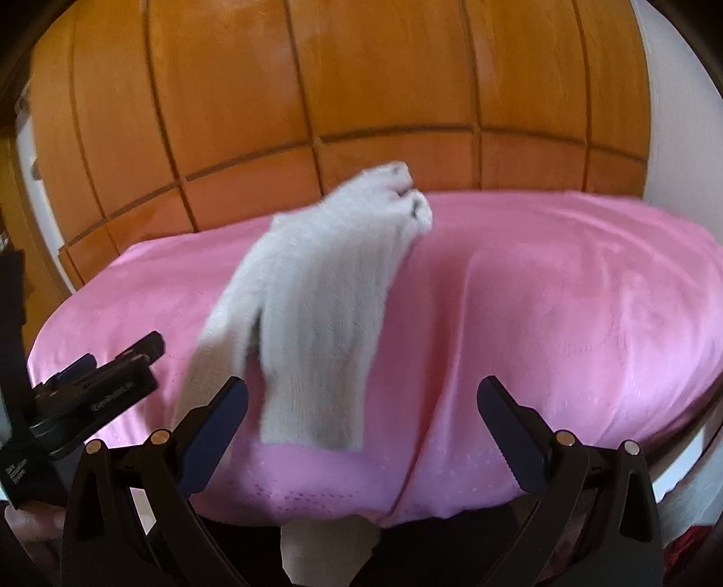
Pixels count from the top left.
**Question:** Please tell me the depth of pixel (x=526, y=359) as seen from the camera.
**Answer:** Pixel (x=526, y=359) lies at roughly 262 mm from the camera.

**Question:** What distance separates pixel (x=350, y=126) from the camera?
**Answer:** From the viewpoint of this photo, pixel (x=350, y=126) is 523 mm away.

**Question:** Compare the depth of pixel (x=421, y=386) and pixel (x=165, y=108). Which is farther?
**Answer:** Comparing how far pixel (x=421, y=386) and pixel (x=165, y=108) are from the camera, the farther is pixel (x=165, y=108).

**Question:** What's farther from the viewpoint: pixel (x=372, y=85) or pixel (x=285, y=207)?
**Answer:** Ranking pixel (x=372, y=85) and pixel (x=285, y=207) by depth, the farther comes out as pixel (x=285, y=207).

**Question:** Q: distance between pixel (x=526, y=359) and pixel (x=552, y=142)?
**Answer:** The real-world distance between pixel (x=526, y=359) and pixel (x=552, y=142) is approximately 614 mm.

